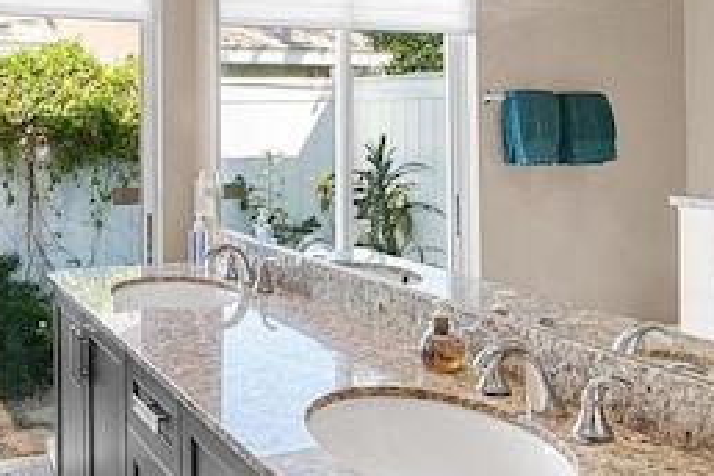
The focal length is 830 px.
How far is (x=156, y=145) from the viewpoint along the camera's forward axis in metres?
3.02

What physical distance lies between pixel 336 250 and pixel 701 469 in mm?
1158

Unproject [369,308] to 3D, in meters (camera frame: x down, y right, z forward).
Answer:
(0.17, 0.02, 2.24)

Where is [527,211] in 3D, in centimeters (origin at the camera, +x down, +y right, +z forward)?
(-6, 33, 180)

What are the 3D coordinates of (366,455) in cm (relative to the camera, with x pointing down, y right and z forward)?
(40, 0, 168)

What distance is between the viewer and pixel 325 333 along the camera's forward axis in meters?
2.14

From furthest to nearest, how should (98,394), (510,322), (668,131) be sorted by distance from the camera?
(98,394) > (510,322) > (668,131)

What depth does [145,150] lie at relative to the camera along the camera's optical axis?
3037 millimetres

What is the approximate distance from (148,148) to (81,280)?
0.64m

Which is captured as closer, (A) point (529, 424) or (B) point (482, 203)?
(A) point (529, 424)

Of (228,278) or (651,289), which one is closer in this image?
(651,289)

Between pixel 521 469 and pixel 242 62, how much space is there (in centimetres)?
158

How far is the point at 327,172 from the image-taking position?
2.37m

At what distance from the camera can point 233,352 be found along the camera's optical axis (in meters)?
1.92

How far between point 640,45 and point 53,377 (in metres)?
2.23

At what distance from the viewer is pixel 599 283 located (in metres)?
1.68

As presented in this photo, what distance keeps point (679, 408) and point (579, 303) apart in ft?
0.95

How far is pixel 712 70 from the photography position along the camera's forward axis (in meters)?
1.46

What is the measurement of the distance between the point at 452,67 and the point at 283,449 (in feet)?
3.06

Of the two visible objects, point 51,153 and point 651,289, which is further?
point 51,153

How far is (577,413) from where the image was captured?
1620 millimetres

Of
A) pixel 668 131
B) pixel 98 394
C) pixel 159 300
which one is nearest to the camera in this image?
pixel 668 131

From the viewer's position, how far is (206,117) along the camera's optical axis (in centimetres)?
291
